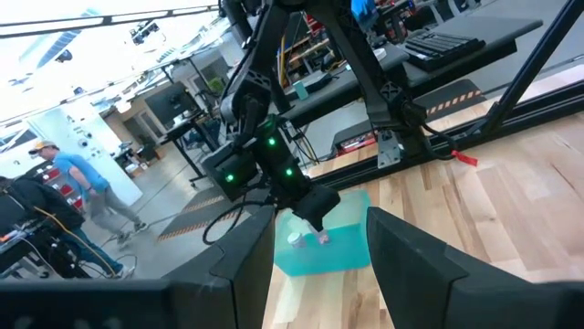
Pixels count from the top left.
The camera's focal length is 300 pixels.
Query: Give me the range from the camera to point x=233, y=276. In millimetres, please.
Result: 59 millimetres
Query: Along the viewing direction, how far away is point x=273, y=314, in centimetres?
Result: 47.4 centimetres
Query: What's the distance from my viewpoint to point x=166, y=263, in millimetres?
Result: 2820 millimetres
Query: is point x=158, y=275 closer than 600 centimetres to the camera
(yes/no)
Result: Yes
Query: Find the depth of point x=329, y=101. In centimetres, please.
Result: 93.7 centimetres
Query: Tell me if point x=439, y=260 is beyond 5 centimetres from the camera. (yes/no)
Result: Yes
